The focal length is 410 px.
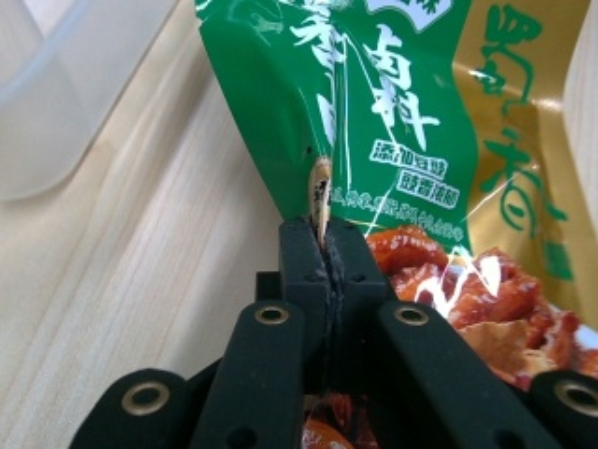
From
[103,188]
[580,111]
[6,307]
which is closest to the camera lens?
[6,307]

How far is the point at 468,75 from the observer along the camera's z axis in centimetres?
15.7

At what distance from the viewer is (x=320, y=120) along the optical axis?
0.100 metres

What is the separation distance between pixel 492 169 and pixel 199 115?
108 mm

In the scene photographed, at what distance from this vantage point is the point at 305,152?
4.02 inches

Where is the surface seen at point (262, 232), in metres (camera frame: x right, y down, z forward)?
(-0.013, 0.003, 0.139)

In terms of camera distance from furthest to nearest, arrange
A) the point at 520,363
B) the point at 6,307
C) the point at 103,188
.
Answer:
the point at 103,188 → the point at 6,307 → the point at 520,363

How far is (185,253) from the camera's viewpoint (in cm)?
13.2

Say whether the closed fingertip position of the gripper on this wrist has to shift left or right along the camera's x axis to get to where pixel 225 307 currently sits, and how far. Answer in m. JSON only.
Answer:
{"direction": "left", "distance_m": 0.028}

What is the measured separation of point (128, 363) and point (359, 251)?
0.077 metres

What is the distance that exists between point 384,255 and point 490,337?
0.032 m

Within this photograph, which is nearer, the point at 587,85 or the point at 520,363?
the point at 520,363

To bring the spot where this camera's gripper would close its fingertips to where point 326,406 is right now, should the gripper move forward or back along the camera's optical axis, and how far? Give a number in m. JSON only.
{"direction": "back", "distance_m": 0.029}

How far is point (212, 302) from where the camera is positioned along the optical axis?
127 millimetres

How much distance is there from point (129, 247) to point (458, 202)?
0.105 meters

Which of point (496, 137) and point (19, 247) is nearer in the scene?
point (19, 247)

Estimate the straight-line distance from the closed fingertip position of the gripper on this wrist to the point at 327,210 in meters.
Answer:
0.019

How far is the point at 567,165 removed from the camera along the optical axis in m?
0.168

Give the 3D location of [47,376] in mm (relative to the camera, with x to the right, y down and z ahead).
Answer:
(-71, 43, 111)

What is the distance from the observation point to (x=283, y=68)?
0.325 feet

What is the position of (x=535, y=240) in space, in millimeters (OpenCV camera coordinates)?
(75, 5, 132)

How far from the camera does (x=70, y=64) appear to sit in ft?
0.348

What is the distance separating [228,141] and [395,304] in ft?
0.329

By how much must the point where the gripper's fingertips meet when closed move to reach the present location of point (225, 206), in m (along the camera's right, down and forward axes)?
(-0.030, -0.014, 0.028)

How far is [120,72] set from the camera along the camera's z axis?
0.143m

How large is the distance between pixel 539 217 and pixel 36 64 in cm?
15.4
